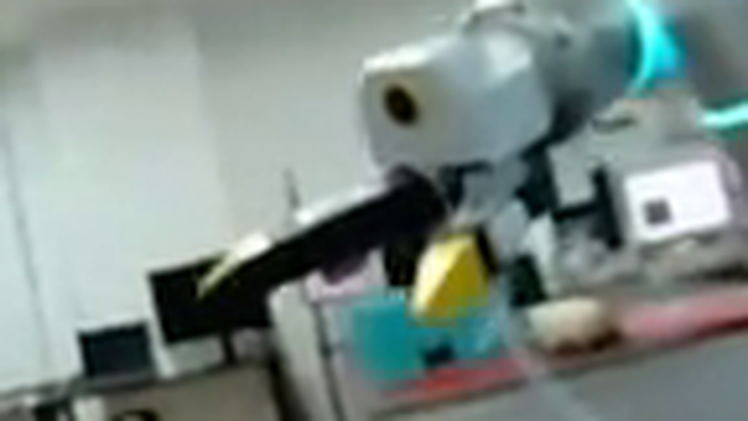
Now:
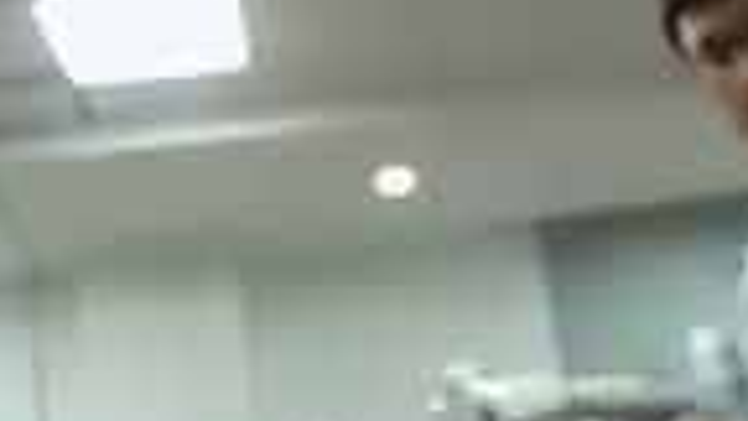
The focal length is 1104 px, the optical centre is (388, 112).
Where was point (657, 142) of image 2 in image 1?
out of view
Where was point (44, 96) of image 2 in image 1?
out of view
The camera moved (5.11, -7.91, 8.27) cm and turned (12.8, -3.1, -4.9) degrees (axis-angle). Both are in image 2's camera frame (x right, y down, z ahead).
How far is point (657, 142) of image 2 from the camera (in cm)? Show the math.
Match in image 1: out of view, so can't triangulate
Depth by eye ≈ 481.2 cm
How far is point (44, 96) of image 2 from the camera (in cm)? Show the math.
Match in image 1: out of view, so can't triangulate
Depth by eye ≈ 374.1 cm
